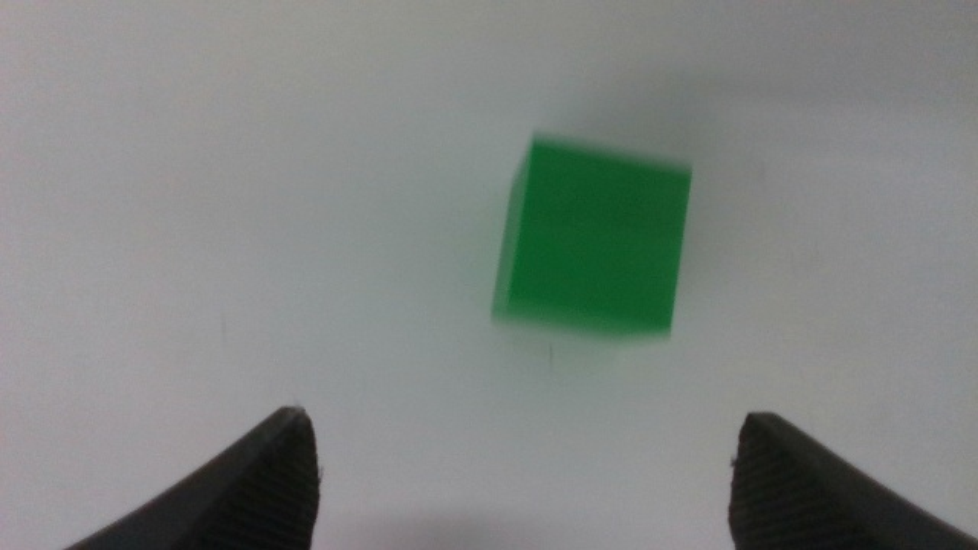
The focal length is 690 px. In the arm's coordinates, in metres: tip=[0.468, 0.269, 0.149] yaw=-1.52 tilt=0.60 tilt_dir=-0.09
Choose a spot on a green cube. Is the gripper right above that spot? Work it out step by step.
Green cube: at (592, 242)
Where the gripper would land: (469, 458)
Error right in the picture ≈ 0.031 m
Error up in the picture ≈ 0.062 m
Picture right, in the arm's axes = (cos(yaw), sin(yaw)) = (cos(-1.52), sin(-1.52)) = (0.051, -0.999)
Picture up, in the arm's axes = (-sin(yaw), cos(yaw)) = (0.999, 0.051)
Move = error right × picture right + error up × picture up = 0.031 × (0.051, -0.999) + 0.062 × (0.999, 0.051) = (0.064, -0.028) m
Target = tip + move = (0.468, 0.269) + (0.064, -0.028) = (0.532, 0.241) m
Distance to move = √(0.064² + (-0.028)²) = 0.070 m
Lined up (within 0.02 m)? 0.070 ≥ 0.02, so no
